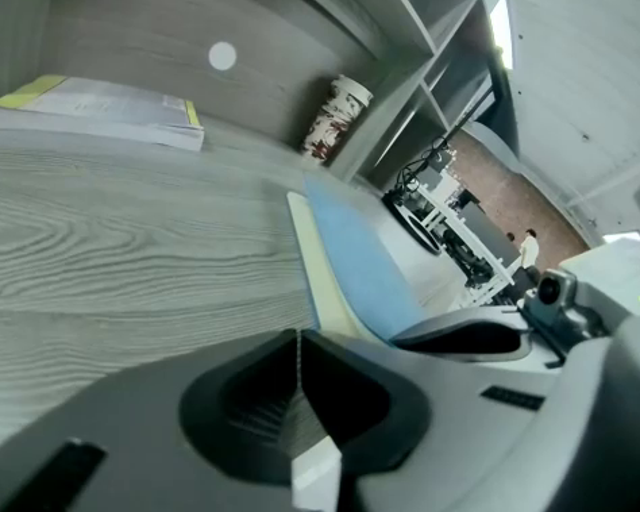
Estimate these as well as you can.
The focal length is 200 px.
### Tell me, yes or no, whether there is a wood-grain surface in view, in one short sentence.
Yes, there is a surface with a wood-grain pattern.

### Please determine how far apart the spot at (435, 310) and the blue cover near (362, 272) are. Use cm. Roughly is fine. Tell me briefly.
They're about 13 cm apart.

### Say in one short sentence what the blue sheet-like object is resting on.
The blue sheet-like object is resting on the desk.

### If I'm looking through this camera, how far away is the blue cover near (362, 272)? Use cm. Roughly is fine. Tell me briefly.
Looks like 22 cm.

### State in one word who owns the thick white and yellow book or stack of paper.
Unknown

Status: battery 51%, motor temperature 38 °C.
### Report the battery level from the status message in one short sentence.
The battery level is 51%.

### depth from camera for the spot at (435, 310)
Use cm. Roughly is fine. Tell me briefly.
Somewhere near 26 cm.

